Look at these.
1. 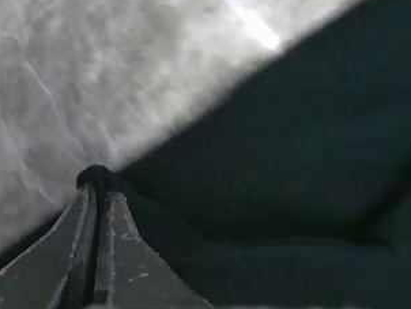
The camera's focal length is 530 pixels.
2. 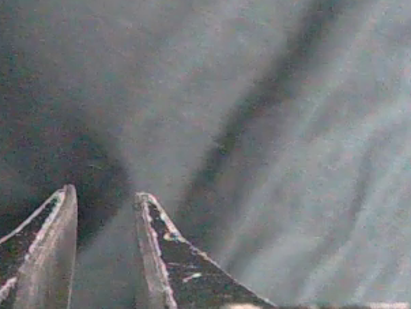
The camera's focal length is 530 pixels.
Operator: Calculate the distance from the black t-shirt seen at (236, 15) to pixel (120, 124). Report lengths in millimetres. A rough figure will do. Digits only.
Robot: 50
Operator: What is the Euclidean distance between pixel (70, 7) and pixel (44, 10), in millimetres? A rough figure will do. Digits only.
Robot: 7
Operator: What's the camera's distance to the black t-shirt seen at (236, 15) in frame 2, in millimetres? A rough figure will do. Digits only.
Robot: 167
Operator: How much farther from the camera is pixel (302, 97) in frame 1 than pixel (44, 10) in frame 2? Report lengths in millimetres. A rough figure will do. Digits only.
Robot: 67
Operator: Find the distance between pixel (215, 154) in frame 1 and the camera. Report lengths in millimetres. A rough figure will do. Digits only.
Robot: 186
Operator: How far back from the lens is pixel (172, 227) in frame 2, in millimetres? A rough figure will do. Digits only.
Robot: 115
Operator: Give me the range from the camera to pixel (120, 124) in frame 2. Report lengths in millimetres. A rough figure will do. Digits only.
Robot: 153
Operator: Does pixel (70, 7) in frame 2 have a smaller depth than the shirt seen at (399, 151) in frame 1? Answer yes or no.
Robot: Yes
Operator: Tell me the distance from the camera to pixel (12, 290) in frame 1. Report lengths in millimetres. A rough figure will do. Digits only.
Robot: 77
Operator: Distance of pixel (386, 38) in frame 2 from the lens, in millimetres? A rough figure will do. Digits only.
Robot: 215
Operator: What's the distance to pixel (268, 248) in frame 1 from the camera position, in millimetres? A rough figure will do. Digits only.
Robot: 199
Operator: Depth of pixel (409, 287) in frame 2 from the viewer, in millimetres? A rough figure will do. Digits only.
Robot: 287
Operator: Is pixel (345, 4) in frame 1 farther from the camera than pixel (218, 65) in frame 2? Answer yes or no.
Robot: Yes
